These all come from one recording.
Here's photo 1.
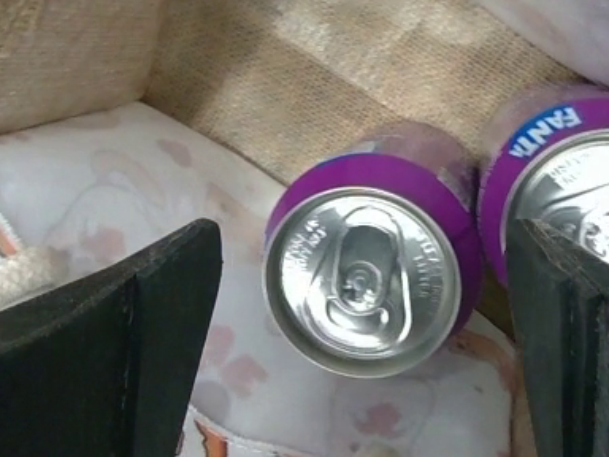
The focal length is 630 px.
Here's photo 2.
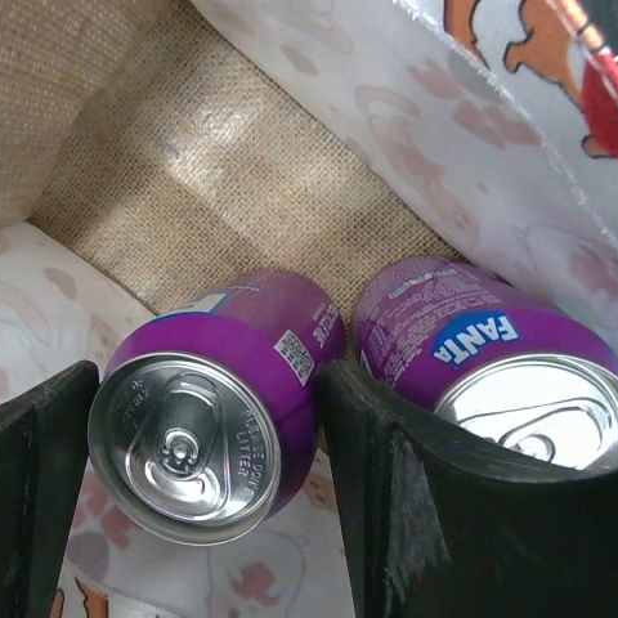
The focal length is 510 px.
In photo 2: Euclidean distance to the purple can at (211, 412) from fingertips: 32mm
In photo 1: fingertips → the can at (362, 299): 23mm
